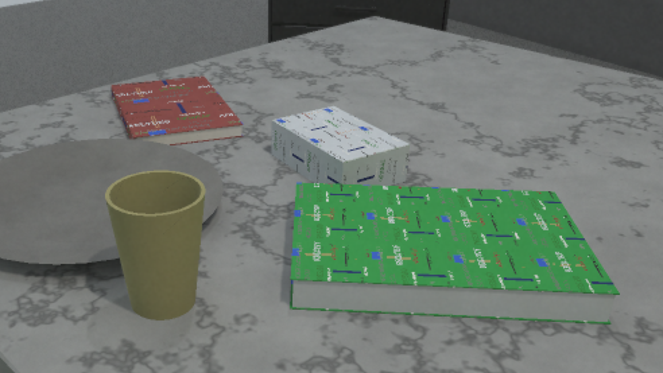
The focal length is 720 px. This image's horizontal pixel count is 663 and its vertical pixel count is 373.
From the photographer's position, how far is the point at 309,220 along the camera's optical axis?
624 mm

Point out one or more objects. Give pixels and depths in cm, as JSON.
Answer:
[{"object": "book", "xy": [175, 111], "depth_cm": 87.7}, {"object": "box", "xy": [338, 148], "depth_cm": 72.7}, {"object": "cup", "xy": [158, 240], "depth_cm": 49.0}]

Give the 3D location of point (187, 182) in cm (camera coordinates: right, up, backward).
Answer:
(-10.9, 0.3, -53.6)

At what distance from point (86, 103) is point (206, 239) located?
39.8cm

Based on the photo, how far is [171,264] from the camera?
50.6 centimetres

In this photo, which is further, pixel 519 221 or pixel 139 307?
pixel 519 221

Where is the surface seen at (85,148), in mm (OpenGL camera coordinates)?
(-272, 42, -770)

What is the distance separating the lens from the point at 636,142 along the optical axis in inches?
35.09

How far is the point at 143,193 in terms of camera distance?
0.541 metres

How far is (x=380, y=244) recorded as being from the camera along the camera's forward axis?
59.4cm

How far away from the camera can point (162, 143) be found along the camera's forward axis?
2.684 feet

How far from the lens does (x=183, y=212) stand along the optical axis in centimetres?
48.9

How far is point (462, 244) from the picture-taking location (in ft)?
1.974

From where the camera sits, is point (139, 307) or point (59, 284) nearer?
point (139, 307)

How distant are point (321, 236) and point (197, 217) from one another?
131mm

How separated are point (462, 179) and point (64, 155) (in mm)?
430

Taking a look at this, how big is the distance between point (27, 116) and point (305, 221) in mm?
465
